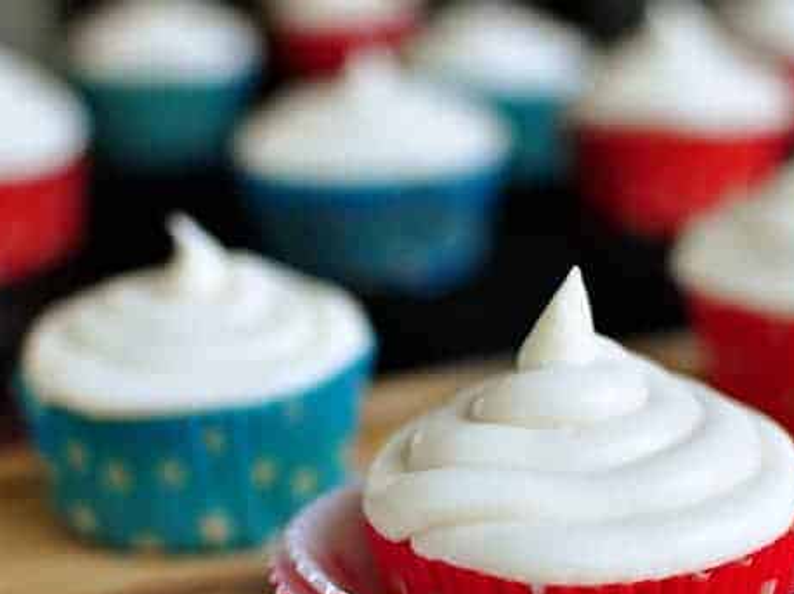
What's the actual width across the blurred background cupcake @ (195, 397)? Round it. About 3 inches
Report the depth value at the white frosting swirl @ (586, 466). Round it. About 16 inches
Report the point-to-point distance between the blurred background cupcake @ (195, 397) and the white frosting swirl @ (586, 466). Round it. About 4 inches
